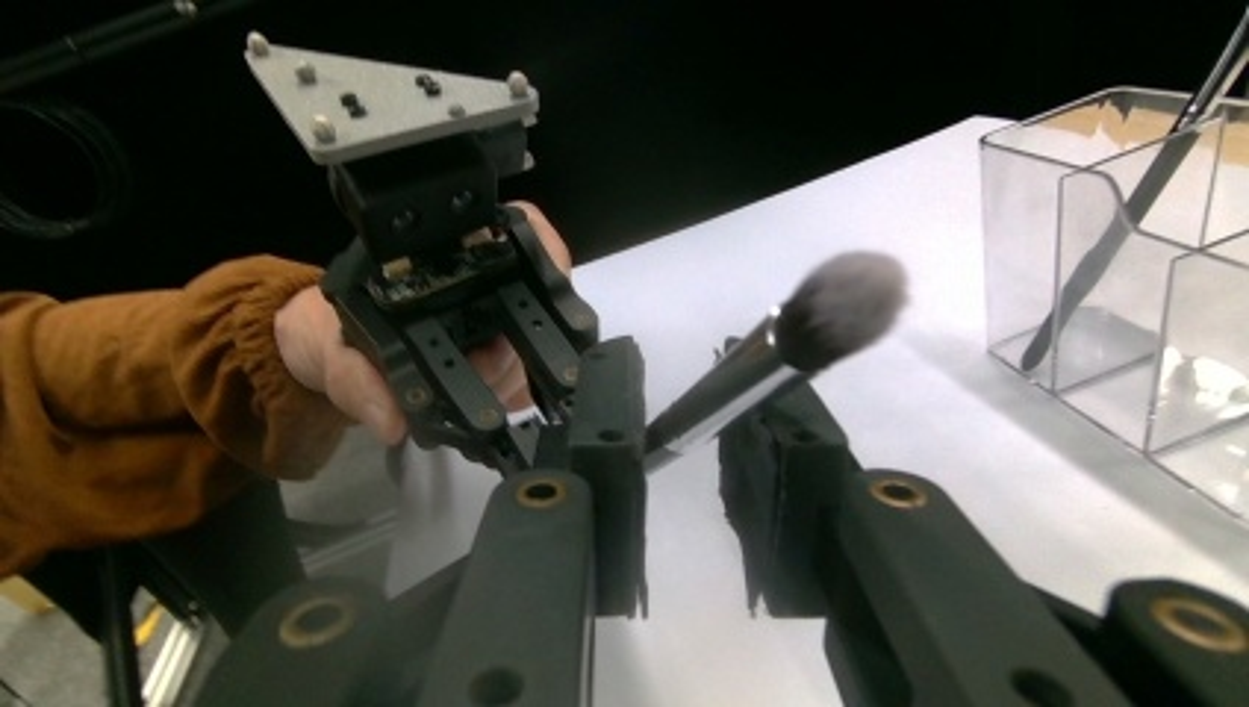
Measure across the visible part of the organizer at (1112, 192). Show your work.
Actual span ≈ 13.0 cm
Edges: (1114, 89), (1114, 434)
Span in pixels = 434 - 89 = 345 px
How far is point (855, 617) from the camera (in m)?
0.065
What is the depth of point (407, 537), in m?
0.310
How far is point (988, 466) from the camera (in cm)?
24.1
